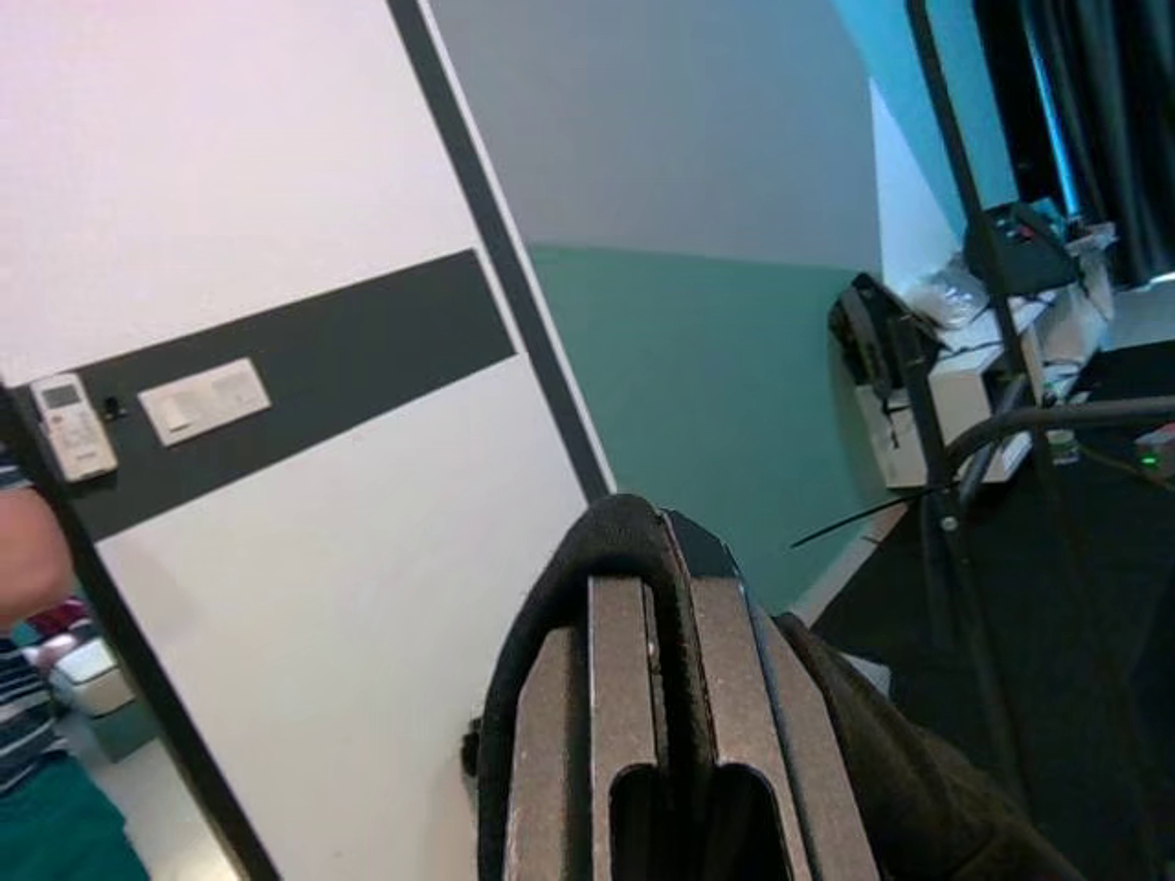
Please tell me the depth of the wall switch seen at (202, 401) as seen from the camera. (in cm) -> About 105.0 centimeters from the camera.
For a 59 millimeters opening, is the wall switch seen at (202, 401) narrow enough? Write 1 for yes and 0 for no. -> 0
